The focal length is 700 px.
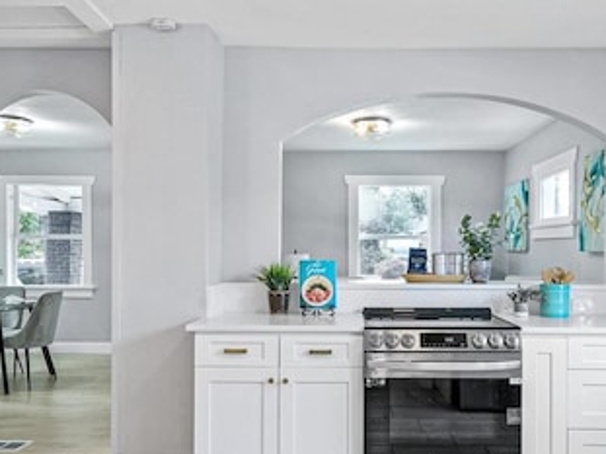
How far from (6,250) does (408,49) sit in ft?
20.9

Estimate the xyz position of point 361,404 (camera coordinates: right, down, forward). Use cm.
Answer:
(28, 84, 329)

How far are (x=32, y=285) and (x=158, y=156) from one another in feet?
18.5

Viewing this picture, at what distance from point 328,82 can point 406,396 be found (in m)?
1.85

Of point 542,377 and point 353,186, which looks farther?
point 353,186

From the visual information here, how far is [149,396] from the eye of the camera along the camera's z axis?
145 inches

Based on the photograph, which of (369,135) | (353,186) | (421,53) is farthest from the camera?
(353,186)

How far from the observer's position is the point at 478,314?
3.69 metres

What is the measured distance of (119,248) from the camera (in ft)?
12.2

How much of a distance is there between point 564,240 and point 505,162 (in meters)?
2.56

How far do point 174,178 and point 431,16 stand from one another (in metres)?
1.54

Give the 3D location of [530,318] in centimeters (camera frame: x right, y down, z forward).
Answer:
(120, 48, 361)

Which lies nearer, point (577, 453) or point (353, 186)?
point (577, 453)

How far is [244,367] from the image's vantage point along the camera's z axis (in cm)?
334

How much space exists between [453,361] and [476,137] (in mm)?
4577

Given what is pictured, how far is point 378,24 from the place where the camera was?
3.61 metres

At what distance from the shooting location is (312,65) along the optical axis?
4064 mm

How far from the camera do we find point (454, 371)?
318 centimetres

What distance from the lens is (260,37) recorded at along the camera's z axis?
3.91m

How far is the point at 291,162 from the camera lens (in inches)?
331

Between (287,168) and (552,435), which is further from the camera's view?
(287,168)

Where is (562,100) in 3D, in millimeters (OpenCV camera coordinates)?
(1483, -722, 3957)

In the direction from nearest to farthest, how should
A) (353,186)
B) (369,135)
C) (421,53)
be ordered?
(421,53) < (369,135) < (353,186)
